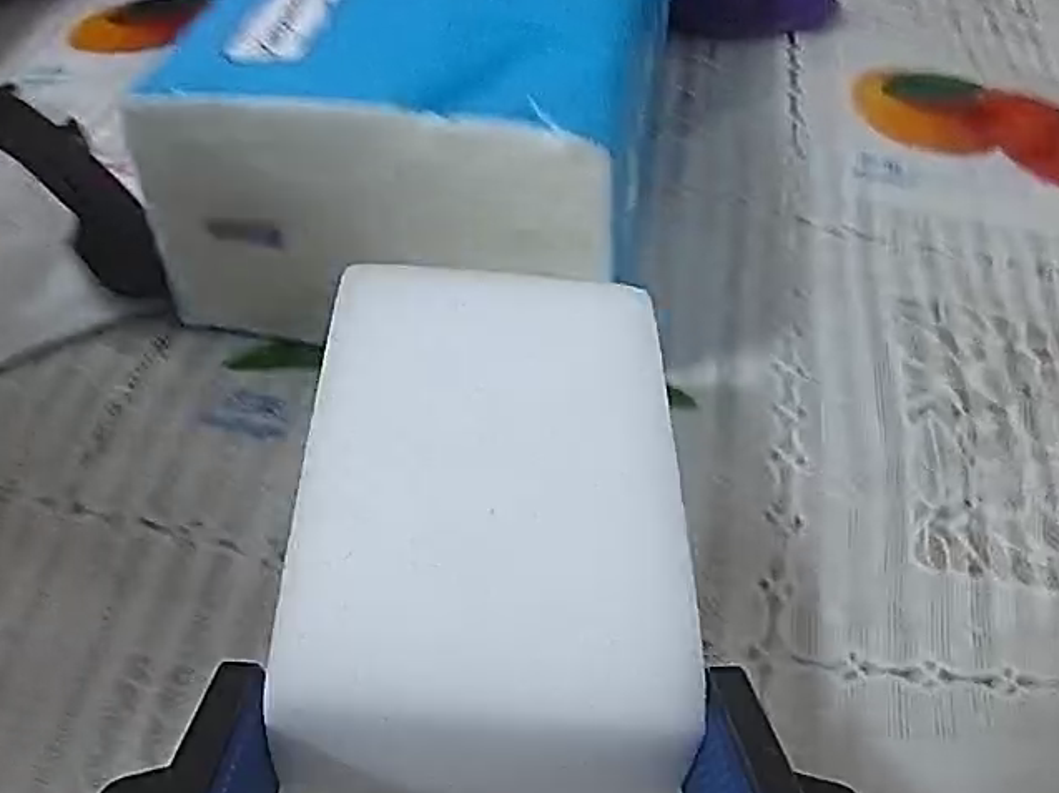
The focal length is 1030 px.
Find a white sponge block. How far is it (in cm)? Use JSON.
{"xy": [482, 645], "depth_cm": 10.7}
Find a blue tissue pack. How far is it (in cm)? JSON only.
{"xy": [428, 75], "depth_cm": 16.3}
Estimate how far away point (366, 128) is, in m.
0.160
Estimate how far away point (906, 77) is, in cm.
27.7
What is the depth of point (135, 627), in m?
0.156
